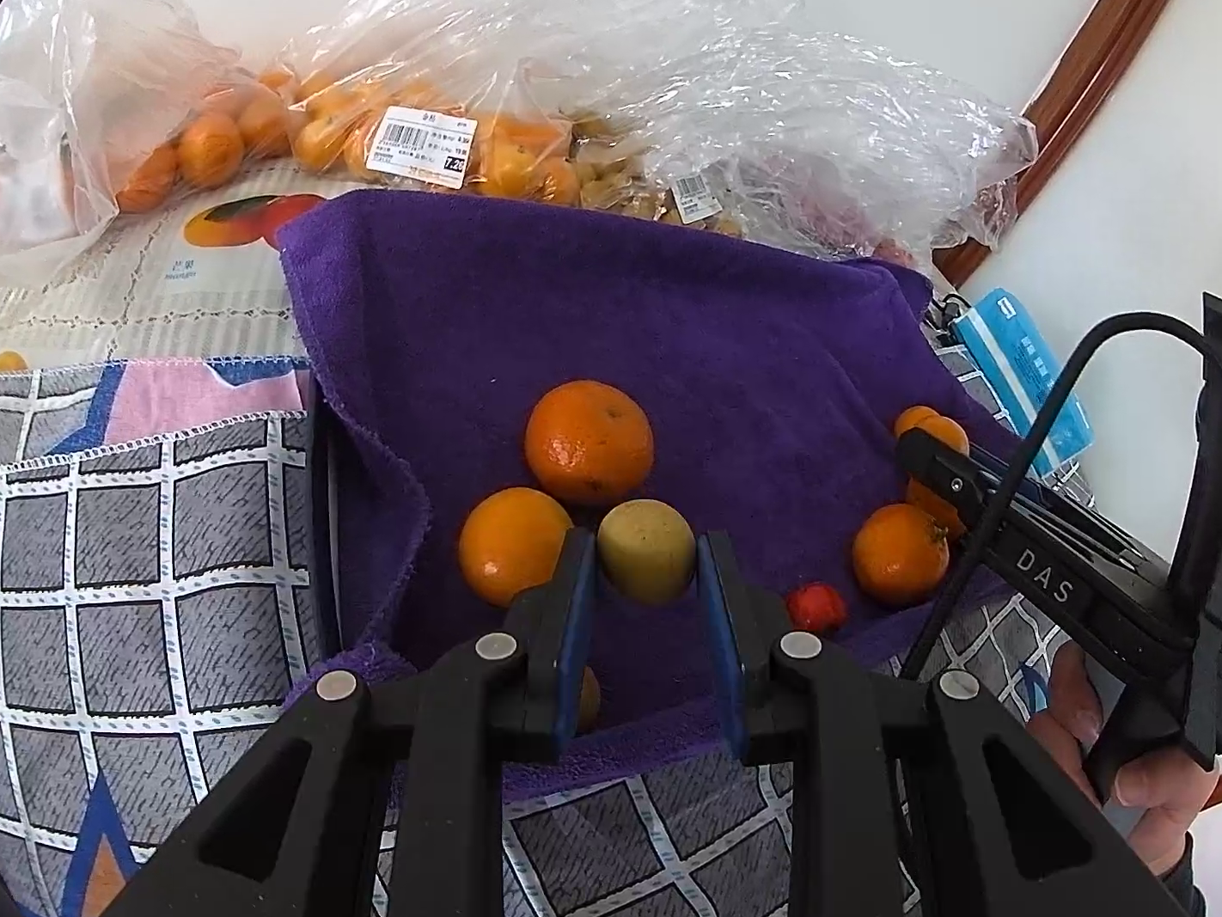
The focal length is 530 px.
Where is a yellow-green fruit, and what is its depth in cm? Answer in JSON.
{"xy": [645, 551], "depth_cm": 11.5}
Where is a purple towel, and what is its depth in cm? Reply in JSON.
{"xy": [655, 314], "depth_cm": 25.3}
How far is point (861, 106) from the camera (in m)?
0.253
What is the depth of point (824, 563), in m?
0.202
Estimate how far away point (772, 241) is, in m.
0.316
